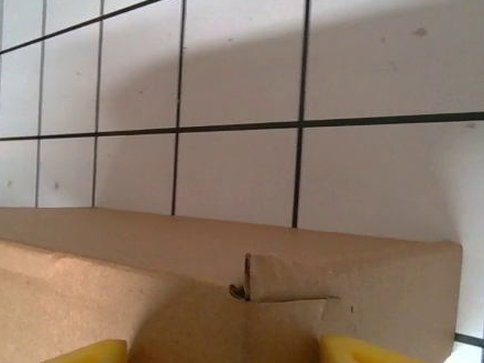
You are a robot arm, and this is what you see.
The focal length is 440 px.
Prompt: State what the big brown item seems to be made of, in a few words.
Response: Brown corrugated cardboard

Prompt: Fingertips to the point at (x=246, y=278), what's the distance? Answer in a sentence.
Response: That's about 26 millimetres.

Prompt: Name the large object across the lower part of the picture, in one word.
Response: Box

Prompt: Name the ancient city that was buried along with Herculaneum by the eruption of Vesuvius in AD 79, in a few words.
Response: Pompeii, in Italy

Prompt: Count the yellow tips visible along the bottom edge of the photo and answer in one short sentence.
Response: There are two yellow tips.

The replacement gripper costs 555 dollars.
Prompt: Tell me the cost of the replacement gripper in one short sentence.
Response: The replacement gripper costs 555 dollars.

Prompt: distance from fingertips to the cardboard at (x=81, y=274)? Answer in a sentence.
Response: It measures 41 millimetres.

